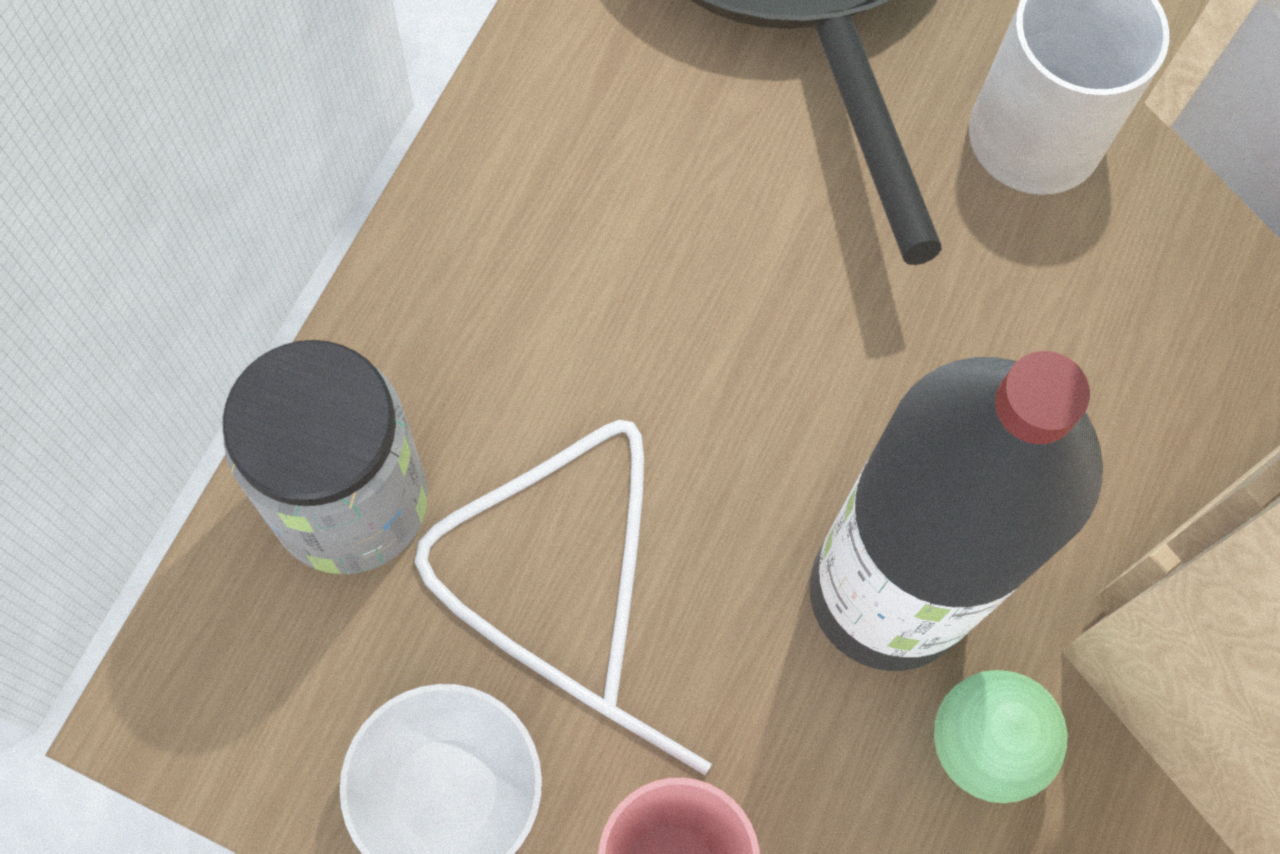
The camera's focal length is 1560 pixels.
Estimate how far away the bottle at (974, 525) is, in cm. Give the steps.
True size: about 8.7 cm
Endpoints: (886, 428), (1024, 581)
Size in pixels = sqrt((1024 - 886)^2 + (581 - 428)^2) = 206 px
Distance from the camera = focal length * true size / size in pixels = 1560 * 8.7 / 206 = 65.9 cm
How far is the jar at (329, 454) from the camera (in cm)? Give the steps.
True size: about 8.3 cm
Endpoints: (254, 505), (401, 406)
Size in pixels = sqrt((401 - 254)^2 + (505 - 406)^2) = 177 px
Distance from the camera = focal length * true size / size in pixels = 1560 * 8.3 / 177 = 73.2 cm
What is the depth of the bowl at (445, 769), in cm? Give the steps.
True size: about 9.8 cm
Endpoints: (342, 769), (539, 769)
Size in pixels = 539 - 342 = 197 px
Distance from the camera = focal length * true size / size in pixels = 1560 * 9.8 / 197 = 77.6 cm
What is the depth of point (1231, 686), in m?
0.697
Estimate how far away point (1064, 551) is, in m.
0.860
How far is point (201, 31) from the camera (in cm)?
126.2
